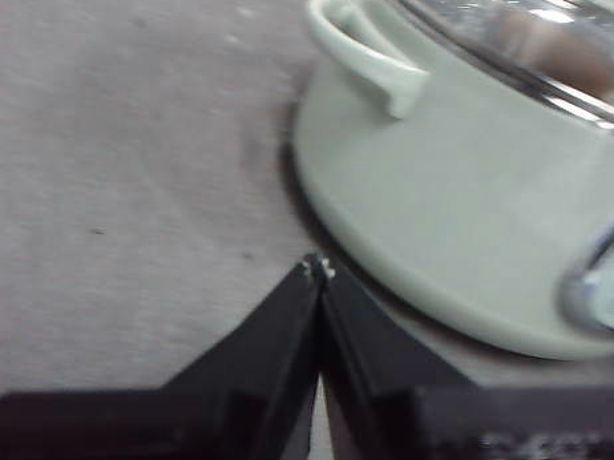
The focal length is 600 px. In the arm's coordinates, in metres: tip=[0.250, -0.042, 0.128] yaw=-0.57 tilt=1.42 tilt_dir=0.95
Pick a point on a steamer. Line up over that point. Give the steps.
Steamer: pixel (468, 218)
Spot straight below the gripper: below the image
Error right in the image ≈ 0.082 m
Error up in the image ≈ 0.107 m
Image right, in the arm's axes = (cos(yaw), sin(yaw)) = (cos(-0.57), sin(-0.57)) = (0.842, -0.540)
Image up, in the arm's axes = (-sin(yaw), cos(yaw)) = (0.540, 0.842)
Move = error right × image right + error up × image up = 0.082 × (0.842, -0.540) + 0.107 × (0.540, 0.842) = (0.127, 0.046) m
Goal = tip + move = (0.250, -0.042) + (0.127, 0.046) = (0.377, 0.004) m
Length of the move = √(0.127² + 0.046²) = 0.135 m
Lined up already (within 0.02 m)? 0.135 ≥ 0.02, so no
